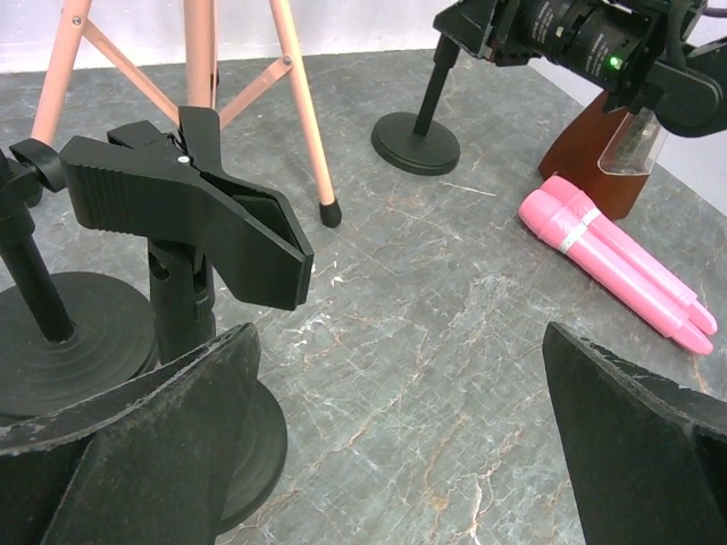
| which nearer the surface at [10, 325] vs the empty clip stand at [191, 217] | the empty clip stand at [191, 217] |
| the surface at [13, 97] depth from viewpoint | 502 millimetres |
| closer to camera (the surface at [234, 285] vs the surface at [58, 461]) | the surface at [58, 461] |
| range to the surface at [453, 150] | 584 millimetres |
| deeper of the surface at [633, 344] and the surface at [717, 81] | the surface at [633, 344] |
